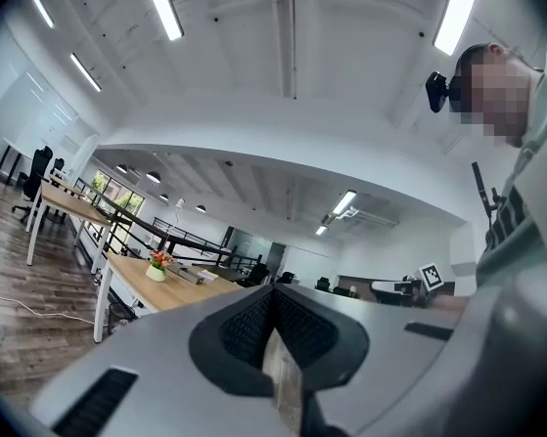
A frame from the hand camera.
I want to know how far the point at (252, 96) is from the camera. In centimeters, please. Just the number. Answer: 199.0
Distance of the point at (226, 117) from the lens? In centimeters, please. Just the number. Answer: 184.8
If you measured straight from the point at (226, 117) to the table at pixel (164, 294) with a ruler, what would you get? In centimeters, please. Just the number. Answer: 225.6
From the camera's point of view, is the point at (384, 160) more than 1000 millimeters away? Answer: yes
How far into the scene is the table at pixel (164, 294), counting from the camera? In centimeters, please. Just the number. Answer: 66.9
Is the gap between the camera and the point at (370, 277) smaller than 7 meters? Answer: yes
